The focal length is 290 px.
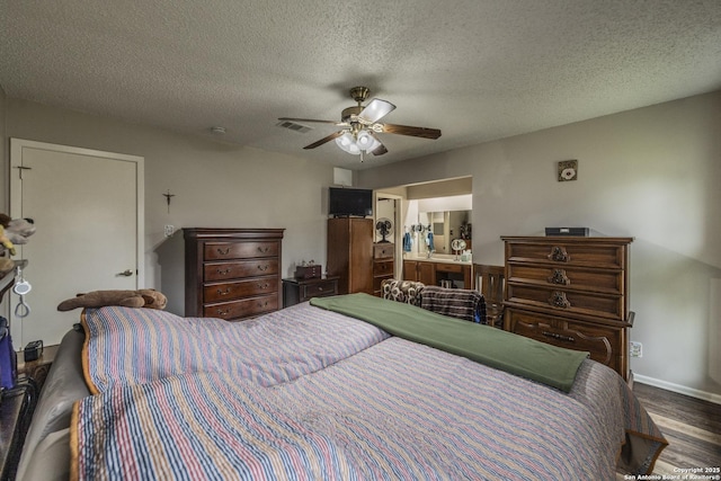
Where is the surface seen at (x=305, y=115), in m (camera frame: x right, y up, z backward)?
(-0.52, 1.20, -2.81)

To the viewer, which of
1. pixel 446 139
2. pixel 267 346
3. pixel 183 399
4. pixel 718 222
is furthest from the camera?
pixel 446 139

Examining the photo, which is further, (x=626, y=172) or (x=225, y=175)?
(x=225, y=175)

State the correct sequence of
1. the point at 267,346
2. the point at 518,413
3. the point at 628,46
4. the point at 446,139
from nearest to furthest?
the point at 518,413, the point at 267,346, the point at 628,46, the point at 446,139

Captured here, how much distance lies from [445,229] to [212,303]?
4176mm

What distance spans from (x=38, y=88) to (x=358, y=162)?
3485 mm

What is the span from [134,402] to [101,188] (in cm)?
303

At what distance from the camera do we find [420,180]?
4.36 m

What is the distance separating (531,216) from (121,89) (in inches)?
160

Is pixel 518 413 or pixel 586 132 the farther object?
pixel 586 132

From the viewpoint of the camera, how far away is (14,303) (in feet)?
8.06

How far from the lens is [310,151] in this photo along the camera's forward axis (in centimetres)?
411

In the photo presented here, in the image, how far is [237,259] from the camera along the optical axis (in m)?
3.24

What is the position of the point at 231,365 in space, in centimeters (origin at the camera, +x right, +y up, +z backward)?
(-52, -50, -118)

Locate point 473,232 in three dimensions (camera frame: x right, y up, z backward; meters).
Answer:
(1.47, 0.10, -3.82)

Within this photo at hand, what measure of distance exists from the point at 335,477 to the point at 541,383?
0.98 meters

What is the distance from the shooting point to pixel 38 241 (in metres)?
2.57

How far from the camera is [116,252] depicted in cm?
295

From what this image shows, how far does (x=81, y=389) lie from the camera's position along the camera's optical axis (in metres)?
0.88

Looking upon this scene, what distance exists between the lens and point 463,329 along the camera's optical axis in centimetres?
169

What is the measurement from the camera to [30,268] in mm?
2545

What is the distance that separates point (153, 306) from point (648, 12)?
3.00 meters
